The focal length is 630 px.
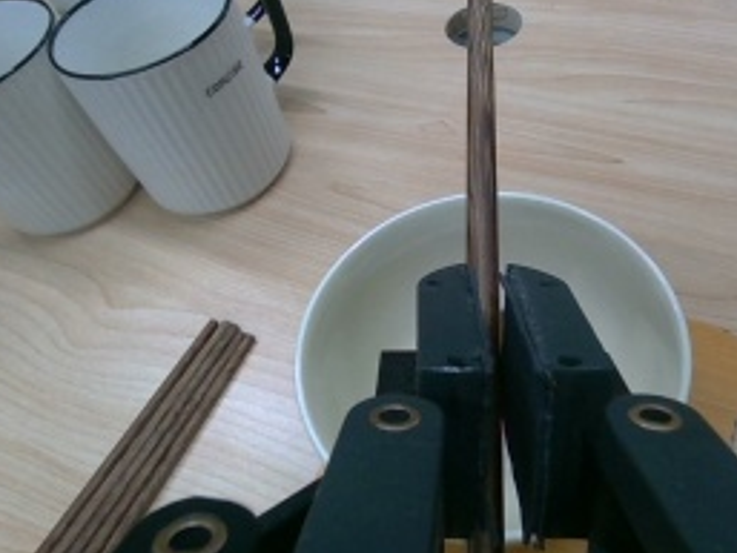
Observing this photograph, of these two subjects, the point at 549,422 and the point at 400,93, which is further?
the point at 400,93

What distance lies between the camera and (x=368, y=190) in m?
0.335

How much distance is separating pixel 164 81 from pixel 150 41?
7.4cm

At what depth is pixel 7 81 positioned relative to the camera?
0.292m

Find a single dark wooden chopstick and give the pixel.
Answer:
(483, 118)

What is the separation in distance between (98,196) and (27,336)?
0.082 meters

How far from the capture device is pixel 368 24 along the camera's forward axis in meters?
0.426

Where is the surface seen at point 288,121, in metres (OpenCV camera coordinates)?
(-0.047, -0.094, 0.383)

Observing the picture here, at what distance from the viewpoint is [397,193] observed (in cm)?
32.9

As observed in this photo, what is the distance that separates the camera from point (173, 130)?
29.6 centimetres

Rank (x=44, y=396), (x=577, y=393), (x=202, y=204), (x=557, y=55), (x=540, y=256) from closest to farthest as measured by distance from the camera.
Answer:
(x=577, y=393), (x=540, y=256), (x=44, y=396), (x=202, y=204), (x=557, y=55)

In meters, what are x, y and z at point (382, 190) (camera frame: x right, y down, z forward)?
(0.008, -0.046, 0.332)

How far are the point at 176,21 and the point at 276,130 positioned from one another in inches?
2.88

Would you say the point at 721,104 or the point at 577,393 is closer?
the point at 577,393

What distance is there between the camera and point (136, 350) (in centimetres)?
30.8

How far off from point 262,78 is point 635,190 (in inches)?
7.67

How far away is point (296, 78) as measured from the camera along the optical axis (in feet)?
1.334

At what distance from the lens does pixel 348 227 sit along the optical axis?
1.058 feet
